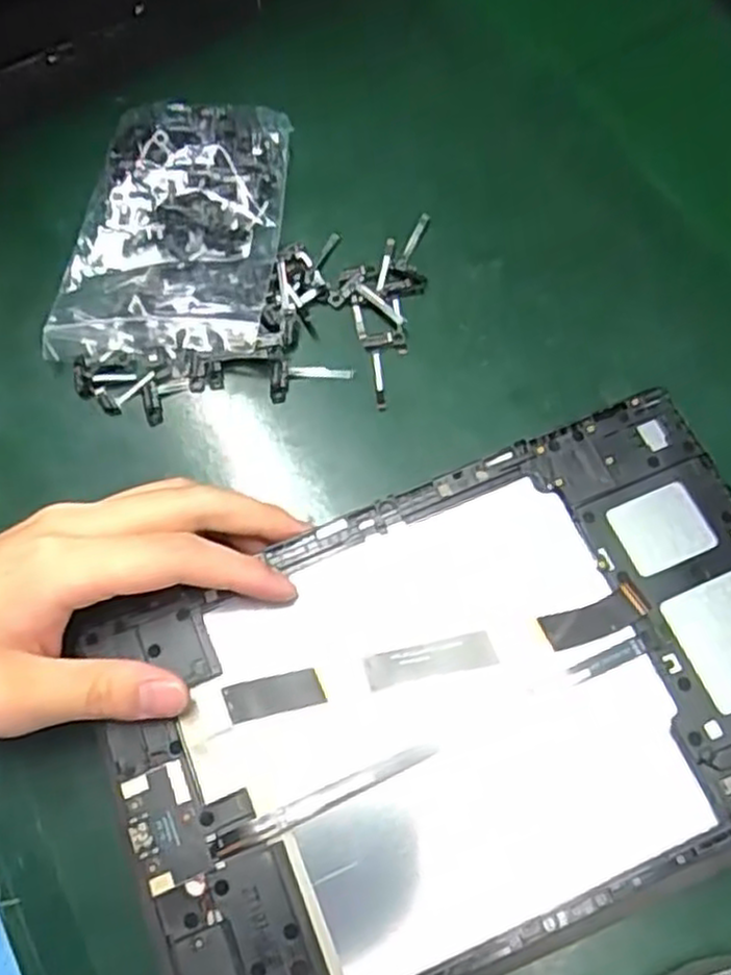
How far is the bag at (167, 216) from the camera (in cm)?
36.1
